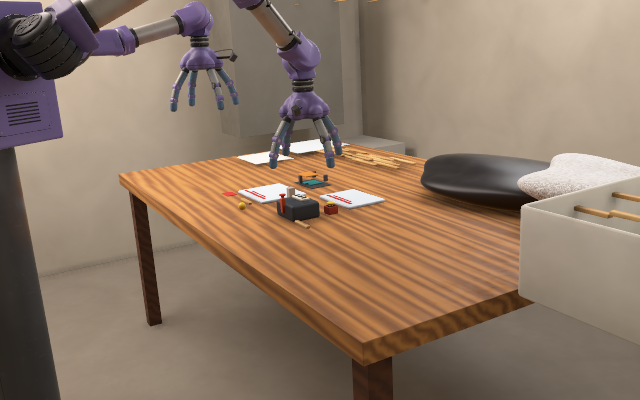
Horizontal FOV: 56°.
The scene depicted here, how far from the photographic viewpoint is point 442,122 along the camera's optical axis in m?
3.87

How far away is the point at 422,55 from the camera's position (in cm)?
392.1

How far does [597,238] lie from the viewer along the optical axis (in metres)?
1.09

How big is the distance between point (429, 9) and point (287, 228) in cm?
245.4

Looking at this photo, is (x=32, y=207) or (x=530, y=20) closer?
(x=530, y=20)

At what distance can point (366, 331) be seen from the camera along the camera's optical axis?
1.17 metres

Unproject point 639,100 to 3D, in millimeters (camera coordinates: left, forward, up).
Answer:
(-1433, 2718, 446)

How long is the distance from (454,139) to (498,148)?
1.201ft

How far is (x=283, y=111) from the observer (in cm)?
163.2

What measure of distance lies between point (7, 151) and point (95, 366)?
147.8 cm

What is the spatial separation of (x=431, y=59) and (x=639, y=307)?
3013 mm

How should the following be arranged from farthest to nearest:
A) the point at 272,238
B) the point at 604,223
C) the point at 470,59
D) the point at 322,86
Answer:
the point at 322,86 → the point at 470,59 → the point at 272,238 → the point at 604,223

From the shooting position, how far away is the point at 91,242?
3.79 metres

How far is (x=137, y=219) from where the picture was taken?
2805mm

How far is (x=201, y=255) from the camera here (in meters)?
3.90

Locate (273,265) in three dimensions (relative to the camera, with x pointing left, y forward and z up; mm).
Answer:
(119, 1546, -167)

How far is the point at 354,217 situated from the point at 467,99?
2000mm

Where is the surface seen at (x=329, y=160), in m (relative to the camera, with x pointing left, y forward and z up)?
(-0.025, 1.592, 0.104)

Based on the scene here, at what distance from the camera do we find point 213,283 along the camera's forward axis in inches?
135.07

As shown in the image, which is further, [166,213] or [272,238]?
[166,213]

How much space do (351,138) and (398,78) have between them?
0.54m

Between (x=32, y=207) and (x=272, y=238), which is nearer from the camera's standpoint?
(x=272, y=238)

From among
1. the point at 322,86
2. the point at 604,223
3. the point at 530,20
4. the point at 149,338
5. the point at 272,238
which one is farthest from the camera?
the point at 322,86
